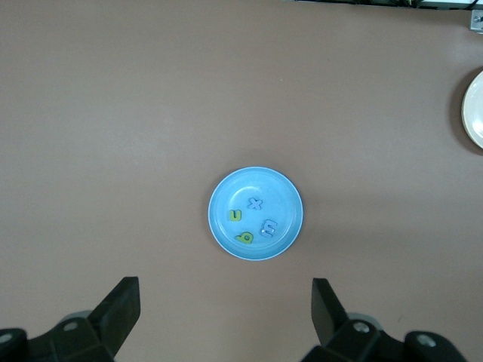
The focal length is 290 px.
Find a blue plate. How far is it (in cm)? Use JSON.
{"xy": [255, 211], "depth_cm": 63.7}
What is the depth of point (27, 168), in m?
0.625
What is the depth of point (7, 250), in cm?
63.4
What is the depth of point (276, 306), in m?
0.657
